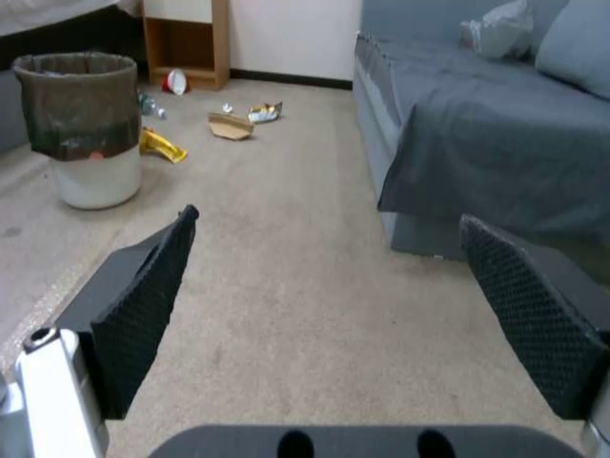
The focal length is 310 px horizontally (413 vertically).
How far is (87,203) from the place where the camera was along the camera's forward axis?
78.4 centimetres

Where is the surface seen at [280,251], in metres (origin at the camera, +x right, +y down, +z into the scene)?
(-0.063, 0.042, 0.737)

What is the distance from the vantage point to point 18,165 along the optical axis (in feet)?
3.071

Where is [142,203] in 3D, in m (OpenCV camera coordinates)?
(-0.450, -0.050, 0.843)

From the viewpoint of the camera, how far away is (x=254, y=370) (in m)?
0.500

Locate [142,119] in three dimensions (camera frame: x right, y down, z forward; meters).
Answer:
(-0.710, -0.351, 1.327)

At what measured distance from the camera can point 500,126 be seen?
598 mm

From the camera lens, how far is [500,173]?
0.625m

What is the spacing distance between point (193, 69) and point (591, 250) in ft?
5.972

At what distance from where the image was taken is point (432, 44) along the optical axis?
1354mm

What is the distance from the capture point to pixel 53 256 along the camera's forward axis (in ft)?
2.163

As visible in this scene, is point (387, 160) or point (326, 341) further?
point (387, 160)

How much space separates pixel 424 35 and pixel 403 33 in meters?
0.111

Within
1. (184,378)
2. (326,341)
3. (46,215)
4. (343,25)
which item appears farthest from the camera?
(343,25)

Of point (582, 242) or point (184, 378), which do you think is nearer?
point (184, 378)

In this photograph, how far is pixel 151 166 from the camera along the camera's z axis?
100.6 centimetres

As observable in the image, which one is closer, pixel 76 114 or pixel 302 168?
pixel 76 114

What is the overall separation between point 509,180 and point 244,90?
1505mm

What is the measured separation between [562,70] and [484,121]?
527 millimetres

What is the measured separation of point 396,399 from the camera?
1.567 feet

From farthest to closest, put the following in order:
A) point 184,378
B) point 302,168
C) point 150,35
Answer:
point 150,35 > point 302,168 > point 184,378

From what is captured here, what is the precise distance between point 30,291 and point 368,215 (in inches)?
30.61

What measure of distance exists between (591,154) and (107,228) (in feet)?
3.464
